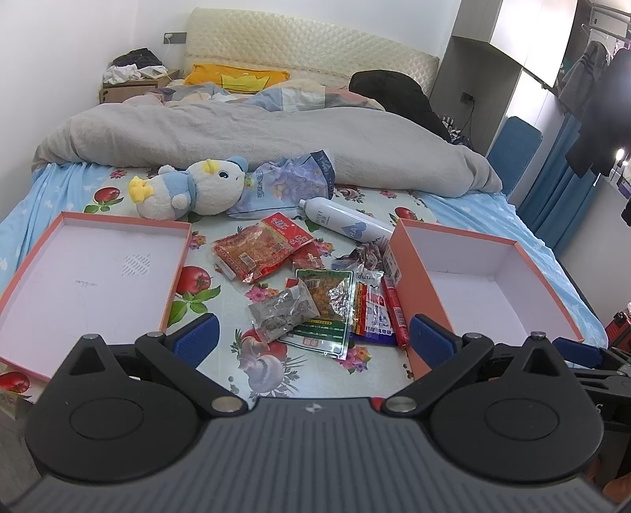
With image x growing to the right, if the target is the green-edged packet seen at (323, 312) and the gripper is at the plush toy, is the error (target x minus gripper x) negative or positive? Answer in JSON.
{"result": "positive"}
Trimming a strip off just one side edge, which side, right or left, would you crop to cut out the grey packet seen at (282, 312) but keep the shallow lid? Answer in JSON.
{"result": "right"}
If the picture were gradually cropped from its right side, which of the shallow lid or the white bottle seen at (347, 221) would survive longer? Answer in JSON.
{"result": "the shallow lid"}
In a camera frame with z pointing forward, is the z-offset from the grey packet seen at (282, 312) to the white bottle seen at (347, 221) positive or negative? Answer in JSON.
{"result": "positive"}
